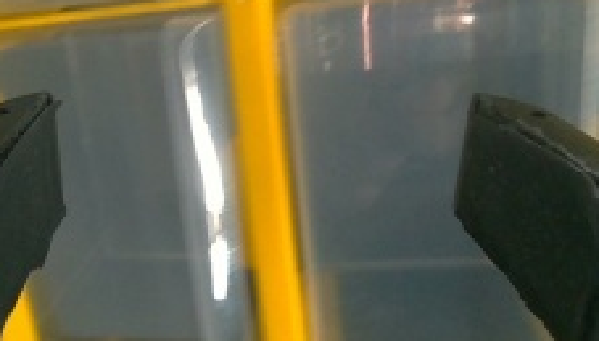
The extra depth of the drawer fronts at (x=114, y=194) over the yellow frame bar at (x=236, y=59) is 2.4 centimeters.
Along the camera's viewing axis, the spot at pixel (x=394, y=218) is 16.6 centimeters out.
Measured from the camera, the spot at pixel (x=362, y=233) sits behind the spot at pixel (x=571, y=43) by 2.4 centimeters.
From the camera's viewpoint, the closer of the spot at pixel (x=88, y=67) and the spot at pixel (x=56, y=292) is the spot at pixel (x=88, y=67).
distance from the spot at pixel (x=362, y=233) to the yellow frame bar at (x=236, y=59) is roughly 6.1 centimeters
